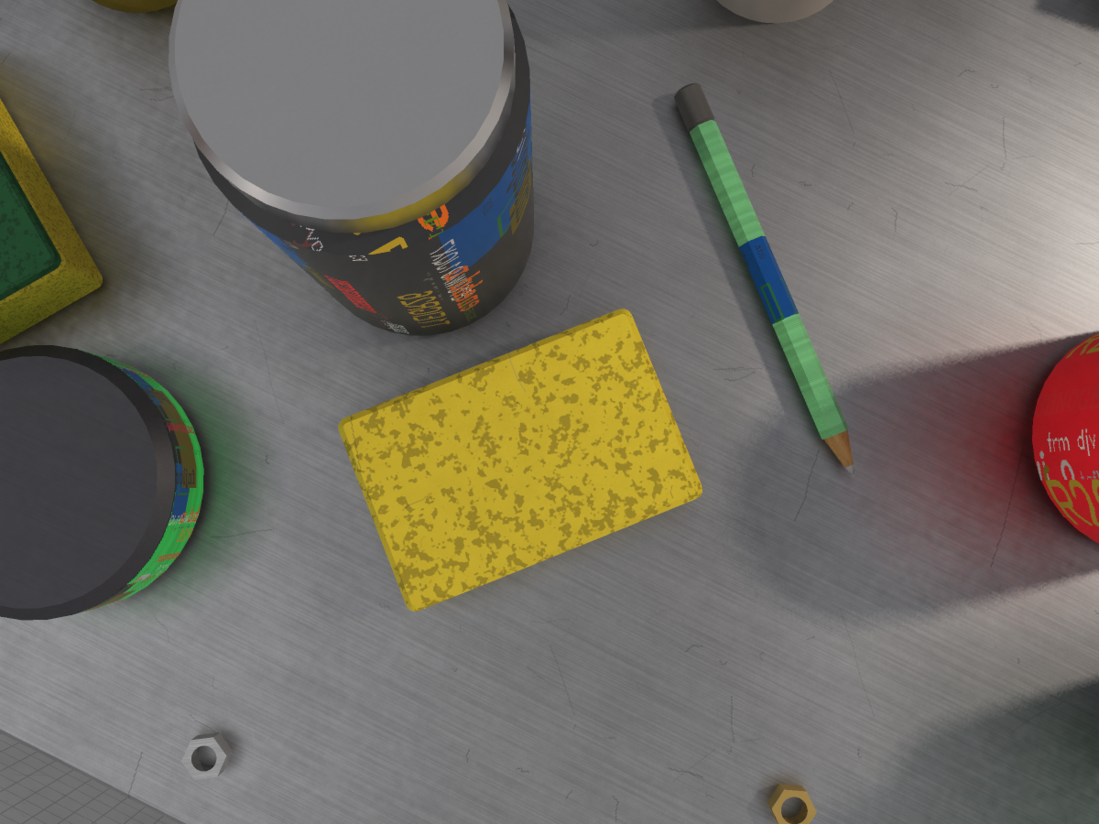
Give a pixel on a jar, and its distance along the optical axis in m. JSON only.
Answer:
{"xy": [370, 144], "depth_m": 0.203}

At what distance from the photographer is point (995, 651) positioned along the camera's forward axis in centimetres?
33.8

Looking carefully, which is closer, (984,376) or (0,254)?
(0,254)

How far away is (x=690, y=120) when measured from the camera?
34.3cm

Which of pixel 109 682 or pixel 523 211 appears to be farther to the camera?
pixel 109 682

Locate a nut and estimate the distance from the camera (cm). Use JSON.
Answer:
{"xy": [786, 794], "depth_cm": 32.7}

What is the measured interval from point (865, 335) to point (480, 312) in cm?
13.3

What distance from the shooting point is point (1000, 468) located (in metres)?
0.343

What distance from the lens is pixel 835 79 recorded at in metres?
0.353

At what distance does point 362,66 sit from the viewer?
204 mm

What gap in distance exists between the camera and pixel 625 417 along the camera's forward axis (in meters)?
0.313

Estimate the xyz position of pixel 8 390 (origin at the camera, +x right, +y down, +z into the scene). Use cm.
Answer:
(-16.6, -0.7, 30.7)

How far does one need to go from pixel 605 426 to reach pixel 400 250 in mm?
111

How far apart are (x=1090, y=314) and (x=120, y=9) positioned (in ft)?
1.164

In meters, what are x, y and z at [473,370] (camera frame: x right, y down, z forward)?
(-0.024, -0.013, 0.314)

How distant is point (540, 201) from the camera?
349 millimetres

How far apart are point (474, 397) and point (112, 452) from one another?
112 mm

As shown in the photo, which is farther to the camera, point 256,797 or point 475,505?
point 256,797

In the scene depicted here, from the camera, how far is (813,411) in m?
0.337
